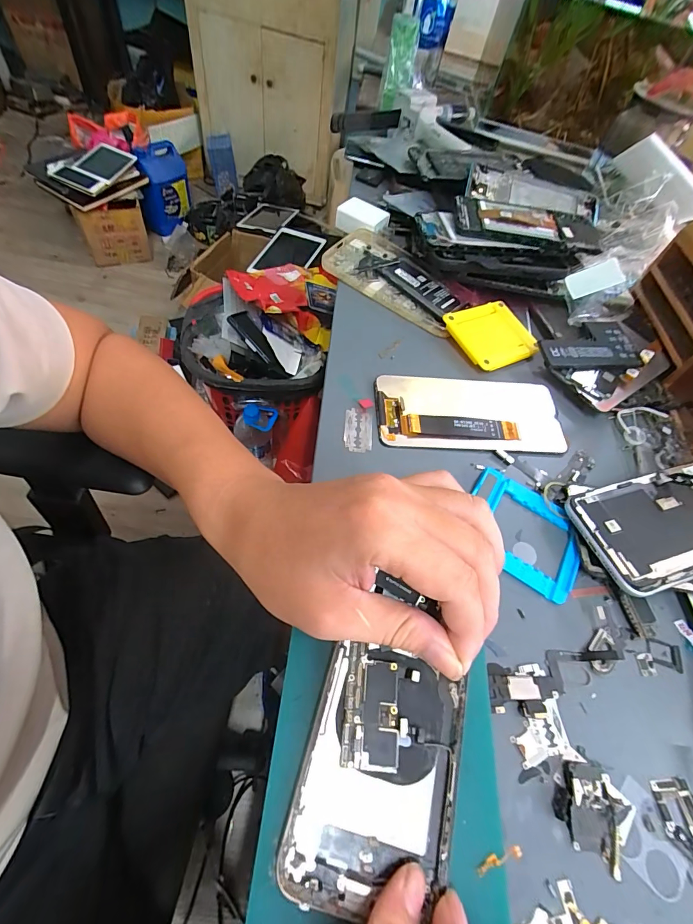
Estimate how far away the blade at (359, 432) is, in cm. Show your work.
Opposite edges: (357, 407), (357, 453)
Actual size ≈ 3.6 cm
Apparent size = 453 - 407 = 46 px
Focal length ≈ 380 px
Distance = focal length × actual size / apparent size = 380 × 3.6 / 46 = 29.7 cm
